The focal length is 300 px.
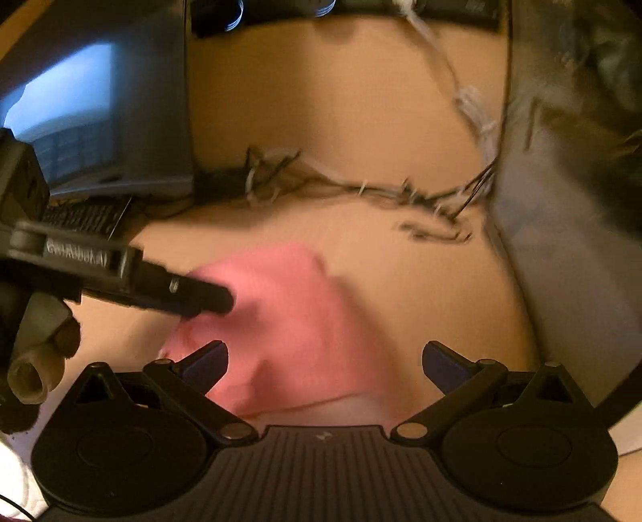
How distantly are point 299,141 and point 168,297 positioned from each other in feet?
1.298

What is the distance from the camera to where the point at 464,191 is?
419 millimetres

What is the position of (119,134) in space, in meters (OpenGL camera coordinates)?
(-0.269, 0.179, -0.294)

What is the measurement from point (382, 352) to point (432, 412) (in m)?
0.198

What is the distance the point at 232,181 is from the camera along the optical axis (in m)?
0.476

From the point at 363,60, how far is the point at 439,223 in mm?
271

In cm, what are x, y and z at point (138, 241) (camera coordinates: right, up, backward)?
(-29.6, 4.8, -41.0)

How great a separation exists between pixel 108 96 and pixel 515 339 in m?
0.561

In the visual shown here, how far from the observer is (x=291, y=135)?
46.0 centimetres

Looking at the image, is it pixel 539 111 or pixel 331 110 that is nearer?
pixel 539 111

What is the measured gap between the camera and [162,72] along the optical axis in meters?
0.246

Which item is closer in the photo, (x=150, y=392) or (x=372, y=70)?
(x=150, y=392)

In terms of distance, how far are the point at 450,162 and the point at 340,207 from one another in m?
0.193

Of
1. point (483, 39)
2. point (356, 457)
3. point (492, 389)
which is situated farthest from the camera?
point (483, 39)

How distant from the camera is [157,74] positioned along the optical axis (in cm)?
24.8

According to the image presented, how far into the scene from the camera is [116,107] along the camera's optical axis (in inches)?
10.80

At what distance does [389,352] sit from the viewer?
0.254 meters

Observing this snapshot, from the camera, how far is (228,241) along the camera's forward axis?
1.303 feet

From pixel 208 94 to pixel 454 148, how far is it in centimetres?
42.6

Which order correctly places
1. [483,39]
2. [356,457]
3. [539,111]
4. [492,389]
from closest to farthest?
1. [356,457]
2. [492,389]
3. [539,111]
4. [483,39]

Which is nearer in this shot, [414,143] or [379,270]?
[379,270]

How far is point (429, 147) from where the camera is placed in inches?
16.51

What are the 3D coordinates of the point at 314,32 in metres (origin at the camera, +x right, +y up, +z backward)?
(-0.015, 0.361, -0.347)
